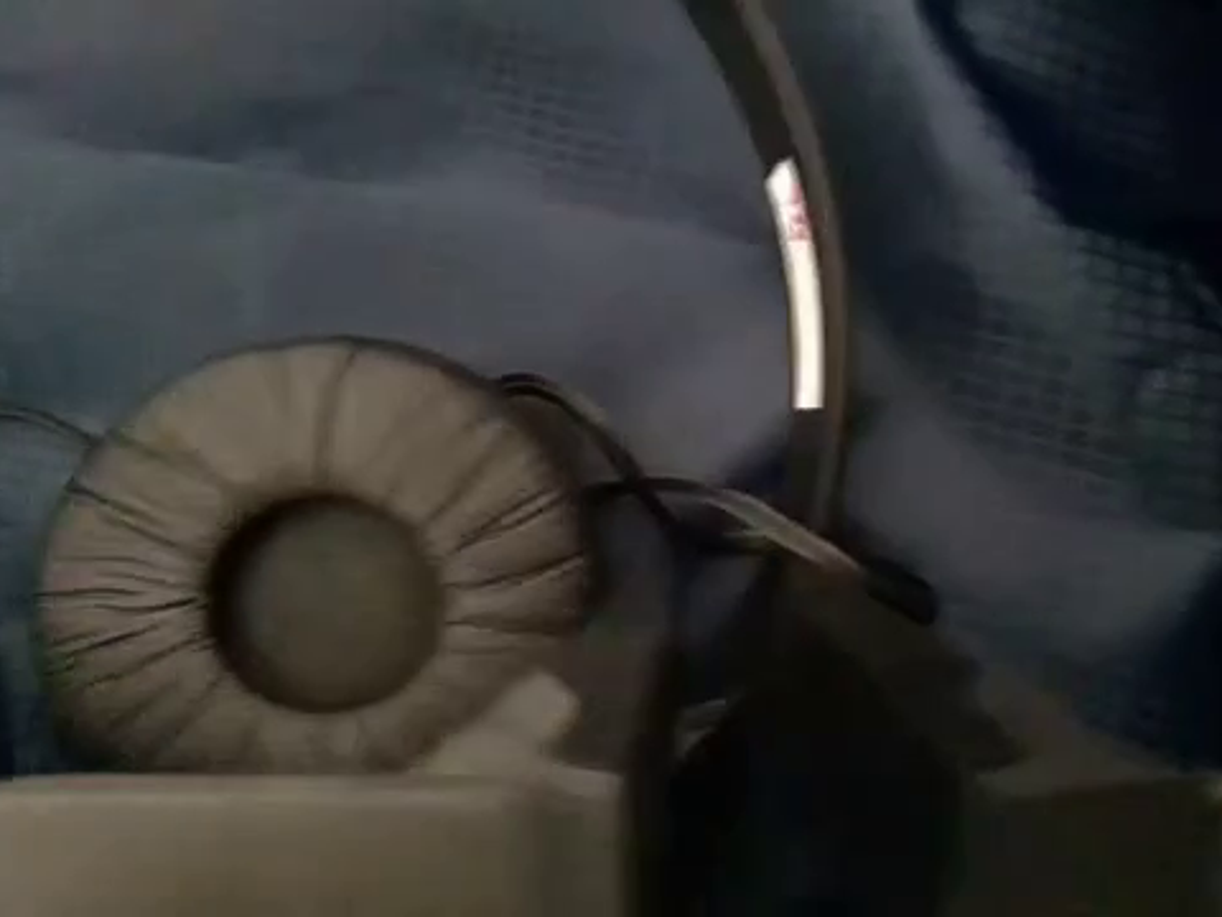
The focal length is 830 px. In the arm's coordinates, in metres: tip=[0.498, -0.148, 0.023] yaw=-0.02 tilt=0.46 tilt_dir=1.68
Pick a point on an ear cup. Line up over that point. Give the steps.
Ear cup: at (316, 569)
Going straight down, the gripper lands at: (735, 597)
Gap right in the picture ≈ -0.054 m
Gap up in the picture ≈ 0.004 m
Picture right, in the arm's axes = (cos(yaw), sin(yaw)) = (cos(-0.02), sin(-0.02)) = (1.000, -0.020)
Picture up, in the arm's axes = (-sin(yaw), cos(yaw)) = (0.020, 1.000)
Move = gap right × picture right + gap up × picture up = -0.054 × (1.000, -0.020) + 0.004 × (0.020, 1.000) = (-0.054, 0.005) m
Target = tip + move = (0.498, -0.148) + (-0.054, 0.005) = (0.444, -0.143) m
Distance to move = √((-0.054)² + 0.005²) = 0.054 m
Lined up to begin with (within 0.02 m)? 0.054 ≥ 0.02, so no
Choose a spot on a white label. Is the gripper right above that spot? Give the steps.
White label: at (785, 194)
Going straight down, the gripper lands at: (735, 597)
Gap right in the picture ≈ 0.008 m
Gap up in the picture ≈ 0.058 m
Picture right, in the arm's axes = (cos(yaw), sin(yaw)) = (cos(-0.02), sin(-0.02)) = (1.000, -0.020)
Picture up, in the arm's axes = (-sin(yaw), cos(yaw)) = (0.020, 1.000)
Move = gap right × picture right + gap up × picture up = 0.008 × (1.000, -0.020) + 0.058 × (0.020, 1.000) = (0.009, 0.058) m
Target = tip + move = (0.498, -0.148) + (0.009, 0.058) = (0.507, -0.090) m
Distance to move = √(0.009² + 0.058²) = 0.059 m
Lined up (within 0.02 m)? 0.059 ≥ 0.02, so no
